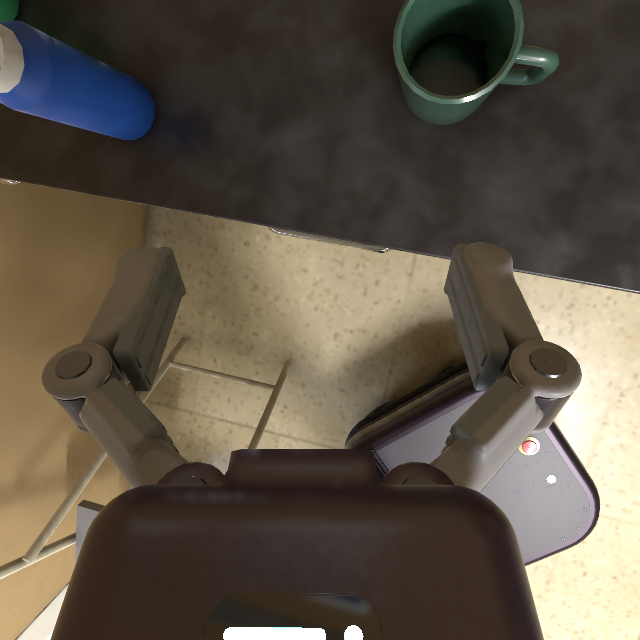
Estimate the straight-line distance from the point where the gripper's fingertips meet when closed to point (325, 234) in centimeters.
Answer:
30.9

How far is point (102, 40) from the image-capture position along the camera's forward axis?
422 millimetres

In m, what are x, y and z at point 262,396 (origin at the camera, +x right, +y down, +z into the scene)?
(-0.187, 0.248, 1.473)

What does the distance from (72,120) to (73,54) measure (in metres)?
0.046

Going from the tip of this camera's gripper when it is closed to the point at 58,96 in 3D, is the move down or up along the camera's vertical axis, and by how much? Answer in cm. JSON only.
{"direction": "up", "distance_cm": 14.2}

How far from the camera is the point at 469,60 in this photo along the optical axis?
0.362 metres

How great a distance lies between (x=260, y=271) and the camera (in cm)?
138.3

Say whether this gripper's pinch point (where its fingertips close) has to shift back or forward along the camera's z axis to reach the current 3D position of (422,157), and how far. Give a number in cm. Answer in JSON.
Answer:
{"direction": "forward", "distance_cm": 27.2}

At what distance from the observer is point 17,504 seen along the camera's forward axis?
3.667ft

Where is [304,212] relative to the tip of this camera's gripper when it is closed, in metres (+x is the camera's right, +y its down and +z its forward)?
(-0.013, -0.085, 0.301)

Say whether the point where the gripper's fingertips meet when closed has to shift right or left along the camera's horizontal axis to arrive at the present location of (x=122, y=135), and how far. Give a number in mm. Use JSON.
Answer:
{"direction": "left", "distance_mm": 178}

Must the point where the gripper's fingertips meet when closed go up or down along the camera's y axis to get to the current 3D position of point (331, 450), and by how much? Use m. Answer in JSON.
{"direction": "down", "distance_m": 0.034}

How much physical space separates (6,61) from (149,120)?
150 mm

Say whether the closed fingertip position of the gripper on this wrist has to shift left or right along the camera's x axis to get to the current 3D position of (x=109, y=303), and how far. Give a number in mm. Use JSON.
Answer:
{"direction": "left", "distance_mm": 45}

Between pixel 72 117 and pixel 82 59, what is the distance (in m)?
0.042

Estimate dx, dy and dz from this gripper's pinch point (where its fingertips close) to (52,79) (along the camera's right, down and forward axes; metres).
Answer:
(-0.178, -0.147, 0.186)

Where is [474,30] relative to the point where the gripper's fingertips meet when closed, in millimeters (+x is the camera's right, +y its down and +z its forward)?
(119, -205, 224)

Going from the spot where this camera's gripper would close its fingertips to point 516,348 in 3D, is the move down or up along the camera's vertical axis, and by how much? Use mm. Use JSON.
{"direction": "down", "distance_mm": 20}

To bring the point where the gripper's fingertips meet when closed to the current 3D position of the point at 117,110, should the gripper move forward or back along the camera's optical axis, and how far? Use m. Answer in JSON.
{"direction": "forward", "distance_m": 0.257}

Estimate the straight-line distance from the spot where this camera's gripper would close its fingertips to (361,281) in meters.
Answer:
1.221
